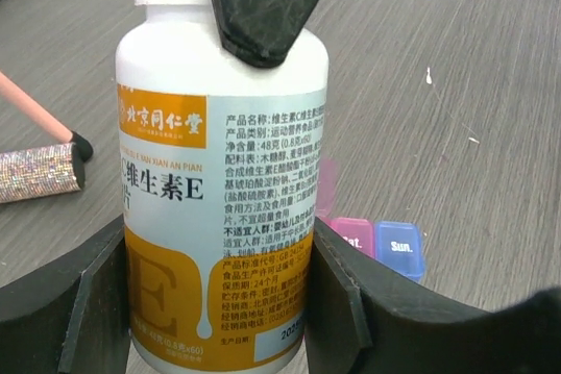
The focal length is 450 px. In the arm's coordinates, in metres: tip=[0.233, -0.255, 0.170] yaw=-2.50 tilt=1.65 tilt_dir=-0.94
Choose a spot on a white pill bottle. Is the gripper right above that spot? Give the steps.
White pill bottle: pixel (220, 120)
Going straight down, the gripper lands at: (215, 224)
Error right in the picture ≈ 0.009 m
Error up in the picture ≈ -0.022 m, after correcting for the viewing angle (in raw pixels, the point is above the landing spot)
Picture right, in the arm's axes = (cos(yaw), sin(yaw)) = (cos(-2.50), sin(-2.50)) = (-0.801, -0.598)
Picture up, in the arm's axes = (-sin(yaw), cos(yaw)) = (0.598, -0.801)
Move = error right * picture right + error up * picture up = 0.009 * (-0.801, -0.598) + (-0.022) * (0.598, -0.801) = (-0.020, 0.012) m
New position = tip + move = (0.233, -0.255) + (-0.020, 0.012) = (0.213, -0.243) m
Distance to move = sqrt((-0.020)^2 + 0.012^2) = 0.023 m
Lined up (within 0.02 m)? 0.023 >= 0.02, so no
